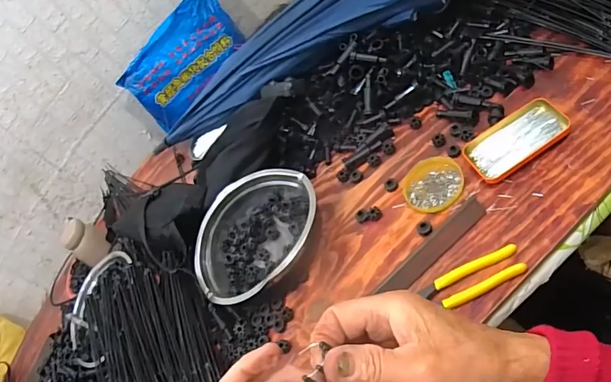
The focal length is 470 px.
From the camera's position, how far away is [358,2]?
78.7cm

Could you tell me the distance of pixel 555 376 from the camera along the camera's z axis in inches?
9.46

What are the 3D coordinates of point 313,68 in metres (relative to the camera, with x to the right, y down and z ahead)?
(0.006, -0.235, 0.896)

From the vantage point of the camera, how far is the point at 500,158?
1.961 ft

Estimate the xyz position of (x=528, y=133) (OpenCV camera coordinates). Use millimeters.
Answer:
(298, -87, 595)

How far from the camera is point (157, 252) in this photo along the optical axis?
862 millimetres

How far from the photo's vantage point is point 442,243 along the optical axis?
0.582 meters

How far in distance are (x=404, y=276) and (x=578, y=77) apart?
1.315ft

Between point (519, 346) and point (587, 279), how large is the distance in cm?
102.2

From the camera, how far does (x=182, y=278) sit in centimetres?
76.4

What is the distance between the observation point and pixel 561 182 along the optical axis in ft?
1.764

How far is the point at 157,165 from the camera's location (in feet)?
3.905

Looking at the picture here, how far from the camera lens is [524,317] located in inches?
44.98

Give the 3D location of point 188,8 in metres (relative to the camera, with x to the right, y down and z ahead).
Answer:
(-0.519, -0.753, 1.827)
